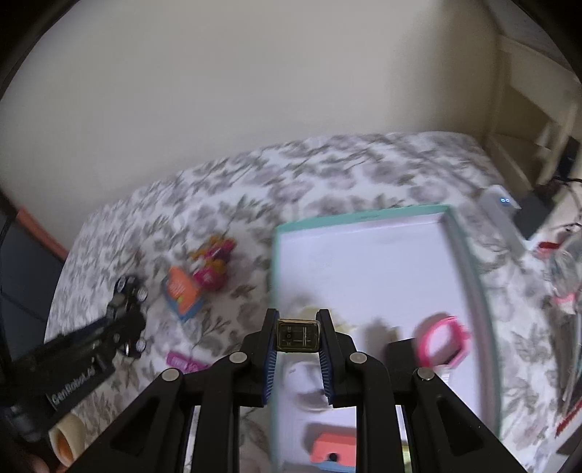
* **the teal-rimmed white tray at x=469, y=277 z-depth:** 20.0 cm
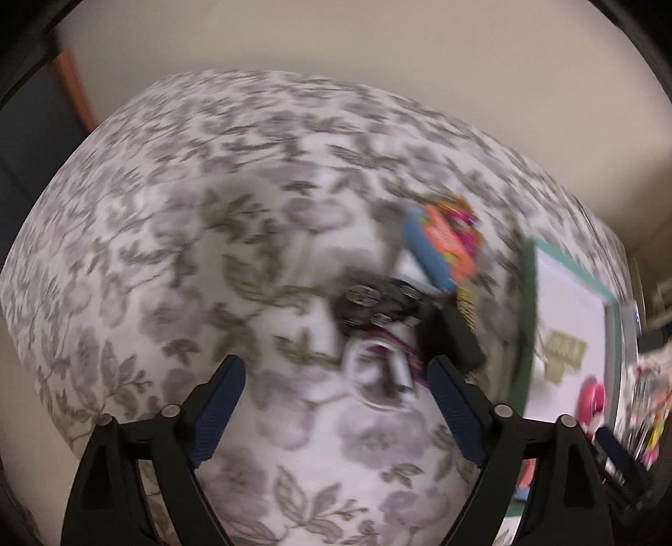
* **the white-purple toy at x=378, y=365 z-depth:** 19.6 cm
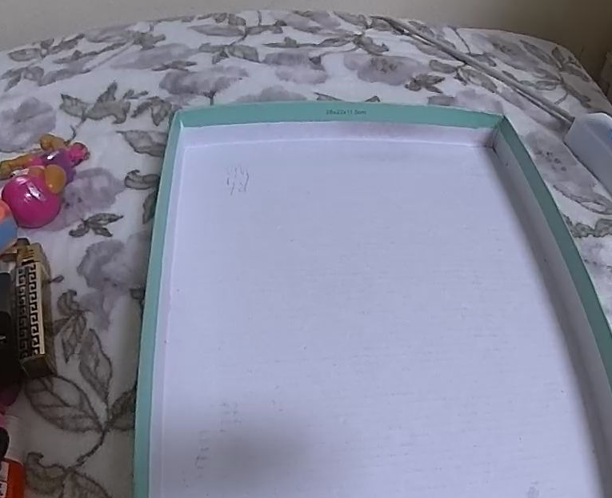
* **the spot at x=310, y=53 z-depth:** 42.7 cm
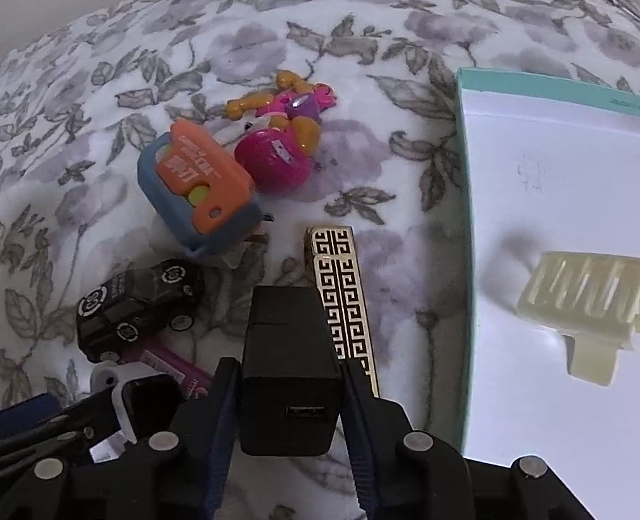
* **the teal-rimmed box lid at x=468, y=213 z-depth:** 15.1 cm
